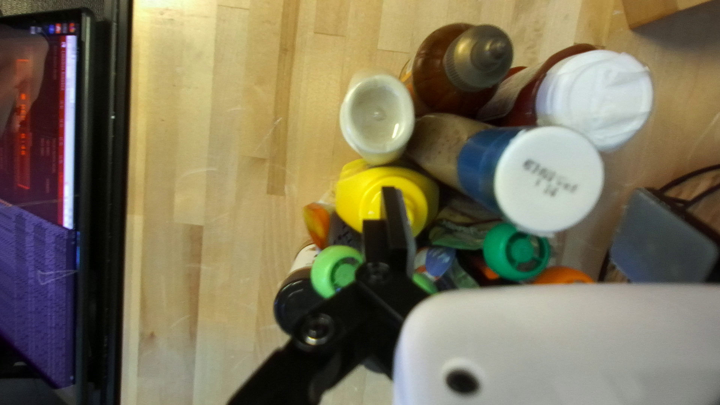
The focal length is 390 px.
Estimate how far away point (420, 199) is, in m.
0.22
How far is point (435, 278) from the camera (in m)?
0.24
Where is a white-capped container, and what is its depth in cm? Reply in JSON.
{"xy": [376, 108], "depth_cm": 22.0}
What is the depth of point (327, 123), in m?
0.35
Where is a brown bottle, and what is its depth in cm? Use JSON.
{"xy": [508, 110], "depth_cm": 24.8}
